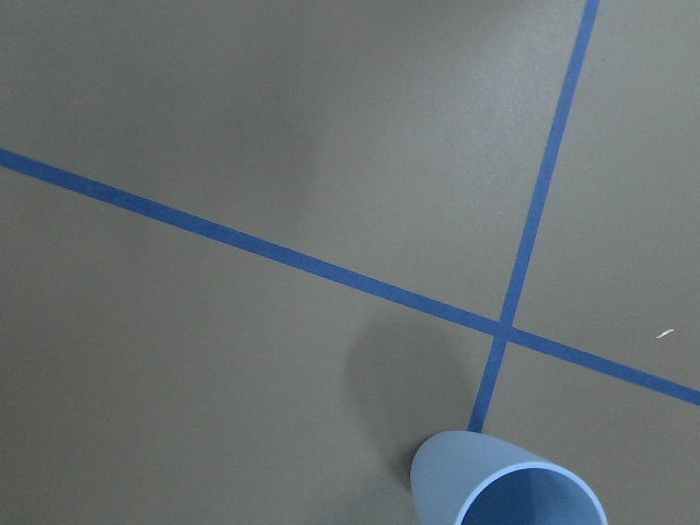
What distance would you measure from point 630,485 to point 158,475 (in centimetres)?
31.3

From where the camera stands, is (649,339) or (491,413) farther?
(649,339)

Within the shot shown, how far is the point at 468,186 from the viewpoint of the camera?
34.2cm

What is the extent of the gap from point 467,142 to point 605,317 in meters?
0.155

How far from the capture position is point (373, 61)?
335mm

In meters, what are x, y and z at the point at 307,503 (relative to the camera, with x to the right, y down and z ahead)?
(-0.026, 0.146, 0.313)

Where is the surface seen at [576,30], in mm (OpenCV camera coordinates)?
(162, -168, 362)

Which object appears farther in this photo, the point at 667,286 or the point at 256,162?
the point at 667,286

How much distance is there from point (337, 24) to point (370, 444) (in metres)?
0.271

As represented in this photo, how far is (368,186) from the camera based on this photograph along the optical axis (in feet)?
1.082

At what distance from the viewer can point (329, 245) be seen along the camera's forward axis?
32.3 cm

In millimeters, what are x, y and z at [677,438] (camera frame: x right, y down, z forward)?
(232, 123, 359)

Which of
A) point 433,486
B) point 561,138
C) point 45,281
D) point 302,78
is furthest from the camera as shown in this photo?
point 561,138

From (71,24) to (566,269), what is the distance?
1.154ft

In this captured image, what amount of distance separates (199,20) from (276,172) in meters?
0.106

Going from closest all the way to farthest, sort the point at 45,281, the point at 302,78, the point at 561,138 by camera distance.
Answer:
1. the point at 45,281
2. the point at 302,78
3. the point at 561,138

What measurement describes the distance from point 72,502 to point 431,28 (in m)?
0.369

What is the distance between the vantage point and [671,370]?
361mm

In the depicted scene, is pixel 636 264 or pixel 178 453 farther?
pixel 636 264

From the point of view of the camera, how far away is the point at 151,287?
304 millimetres

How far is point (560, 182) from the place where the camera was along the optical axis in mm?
353

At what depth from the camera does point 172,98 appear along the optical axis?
312mm

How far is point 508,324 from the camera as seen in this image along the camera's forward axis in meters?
0.341
